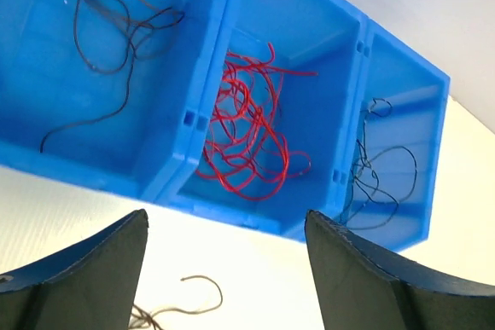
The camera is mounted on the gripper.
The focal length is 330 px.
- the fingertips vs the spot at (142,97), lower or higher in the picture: Lower.
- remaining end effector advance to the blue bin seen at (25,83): 0.173 m.
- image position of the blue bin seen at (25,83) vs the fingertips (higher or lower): Higher.
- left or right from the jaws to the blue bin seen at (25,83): Left.
